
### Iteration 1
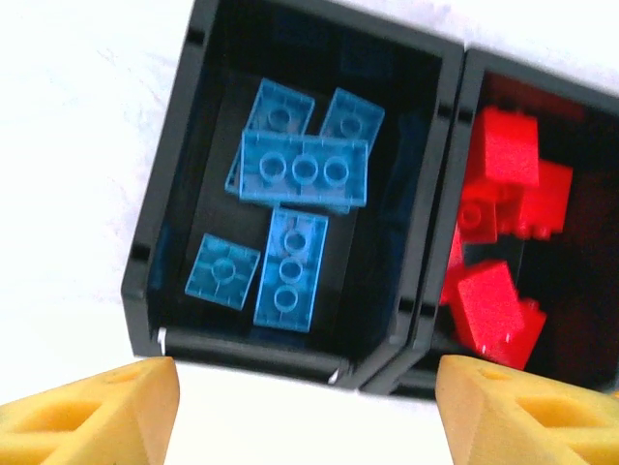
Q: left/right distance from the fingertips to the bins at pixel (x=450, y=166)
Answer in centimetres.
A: right by 6.5

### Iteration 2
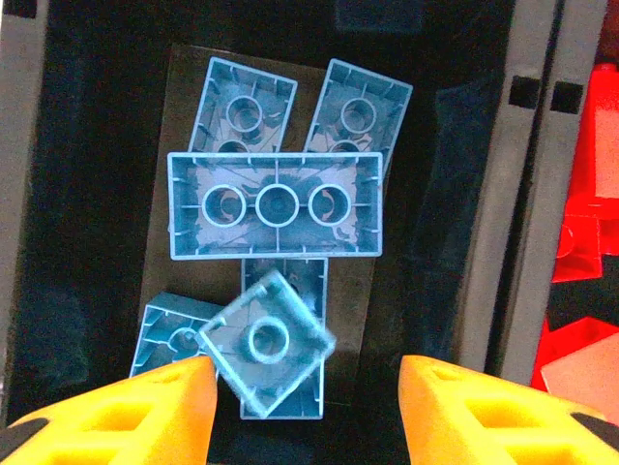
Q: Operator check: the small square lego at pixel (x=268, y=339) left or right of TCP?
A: left
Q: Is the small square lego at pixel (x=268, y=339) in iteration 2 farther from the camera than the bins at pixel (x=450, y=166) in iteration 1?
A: No.
